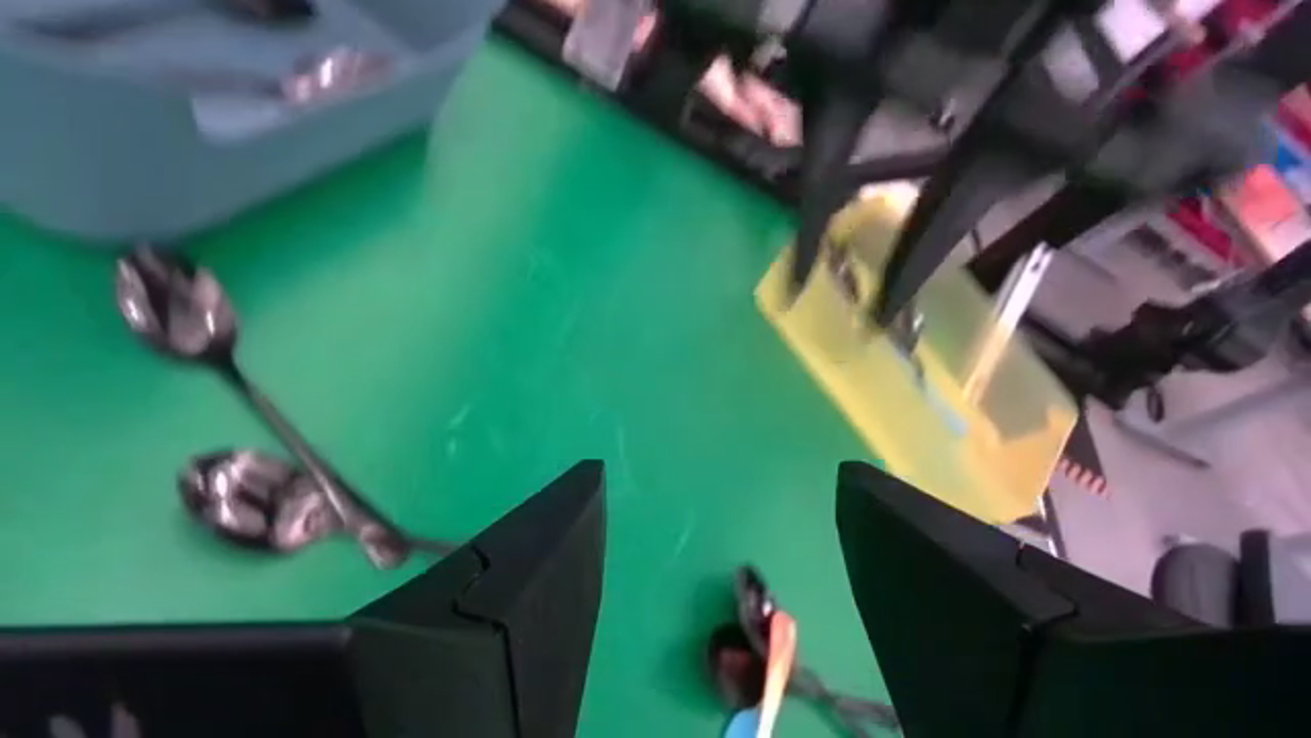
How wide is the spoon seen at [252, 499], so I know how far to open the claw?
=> Something like 3.6 cm.
